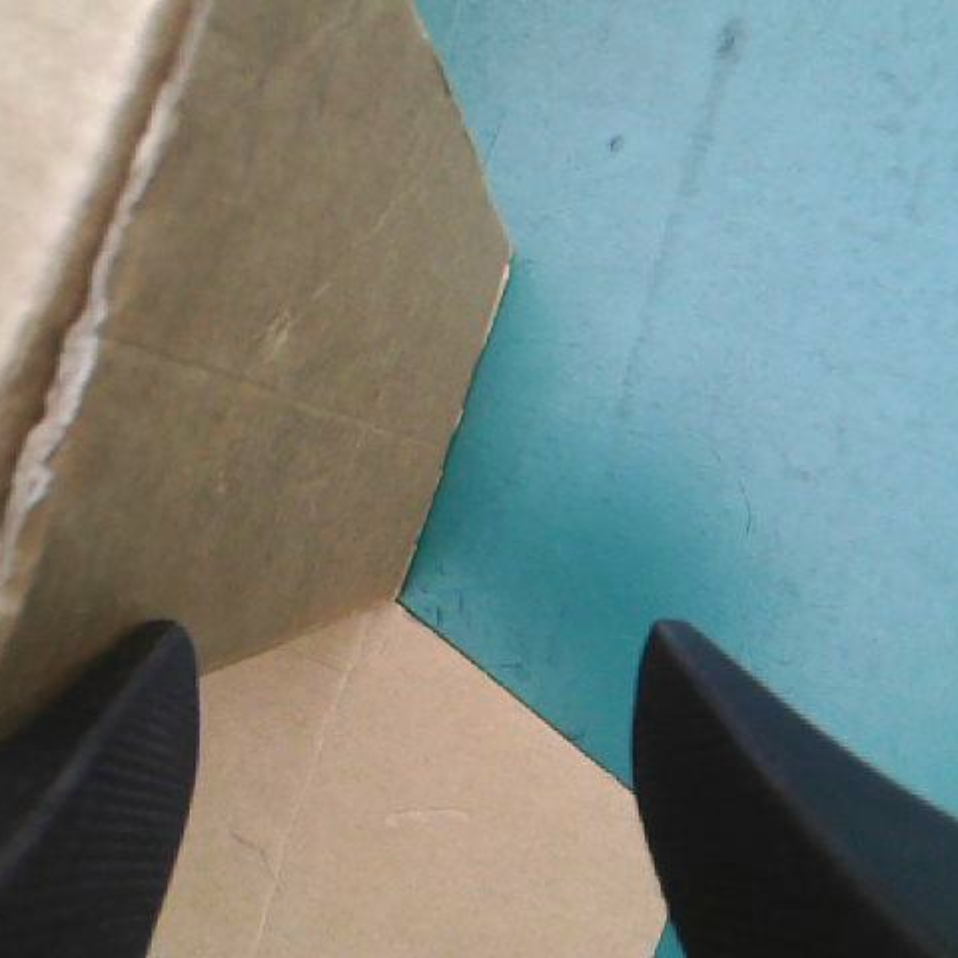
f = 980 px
Centering the tool tip on the box at column 262, row 400 calls for a sideways translation of 19 mm to the left.
For the arm to point straight at the box at column 262, row 400, its up/down shift in the gripper's own frame is 32 mm up.
